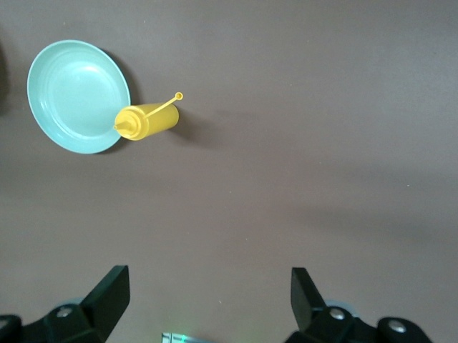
The gripper's remaining advance to be level with the yellow squeeze bottle at pixel x=137, y=121 is 21.8 cm.
To bring the tool in line with the yellow squeeze bottle at pixel x=137, y=121, nudge it left.
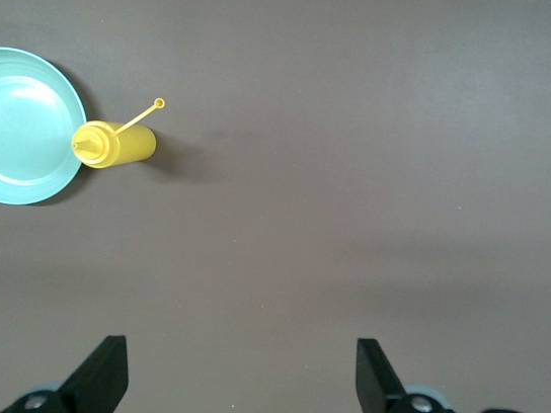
The gripper's remaining advance to be level with the yellow squeeze bottle at pixel x=102, y=144 is 23.1 cm.
To bring the tool in line with the yellow squeeze bottle at pixel x=102, y=144, nudge it left.
